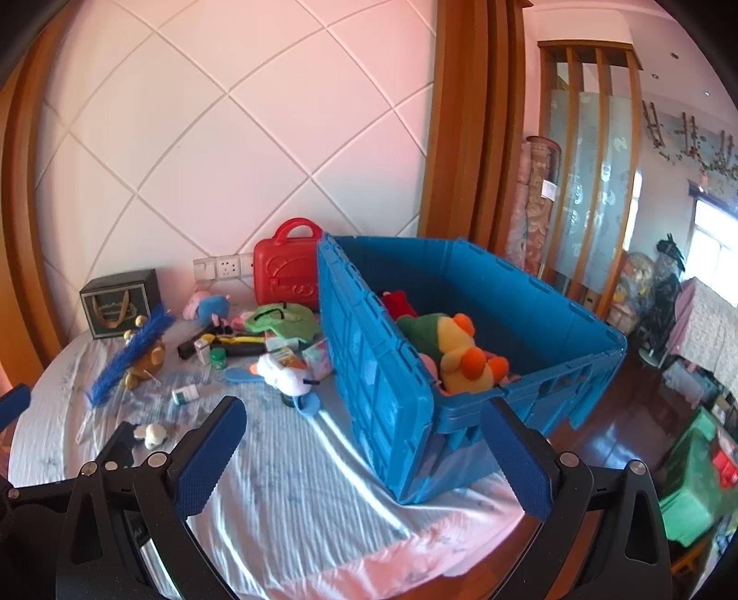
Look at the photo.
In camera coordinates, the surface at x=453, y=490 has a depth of 41.9 cm.
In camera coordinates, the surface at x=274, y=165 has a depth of 81.3 cm.
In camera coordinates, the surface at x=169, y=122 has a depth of 57.3 cm.
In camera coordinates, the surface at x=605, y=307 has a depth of 114.6 cm.
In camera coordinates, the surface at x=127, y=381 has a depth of 51.0 cm.
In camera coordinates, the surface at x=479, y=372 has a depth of 36.6 cm.
